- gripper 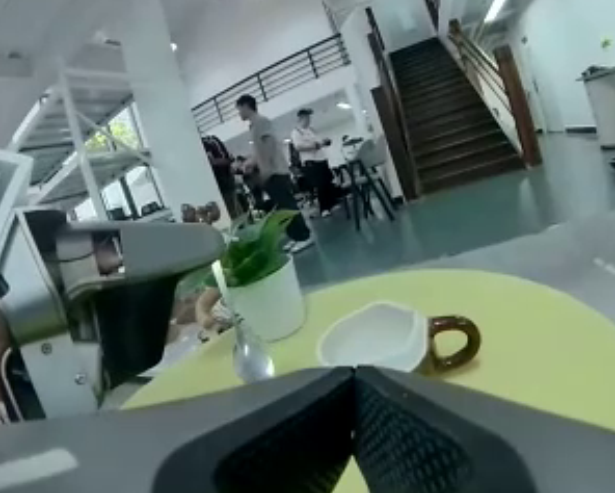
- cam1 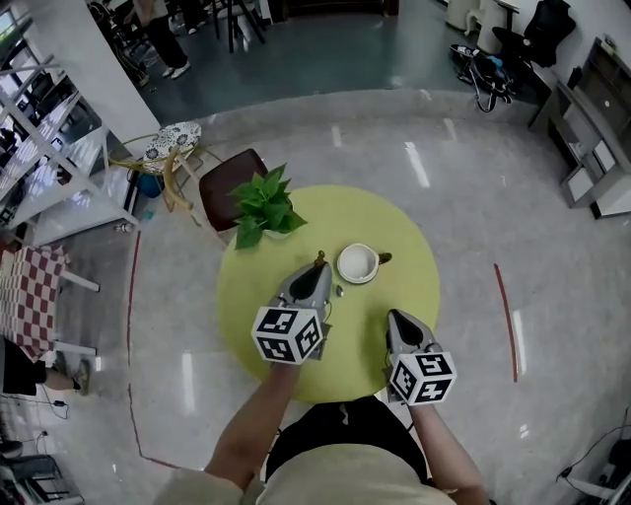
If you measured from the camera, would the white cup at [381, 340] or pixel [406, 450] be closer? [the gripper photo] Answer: Pixel [406, 450]
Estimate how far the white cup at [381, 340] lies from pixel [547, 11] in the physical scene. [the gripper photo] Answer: 13.7 feet
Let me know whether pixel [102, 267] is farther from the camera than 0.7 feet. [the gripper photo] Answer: No
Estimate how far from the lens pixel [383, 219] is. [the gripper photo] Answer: 9.7 feet
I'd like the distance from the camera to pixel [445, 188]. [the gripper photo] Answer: 9.8 feet
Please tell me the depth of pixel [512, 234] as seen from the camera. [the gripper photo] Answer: 5.0 feet
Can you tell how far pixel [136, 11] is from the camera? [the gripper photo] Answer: 5.0 feet
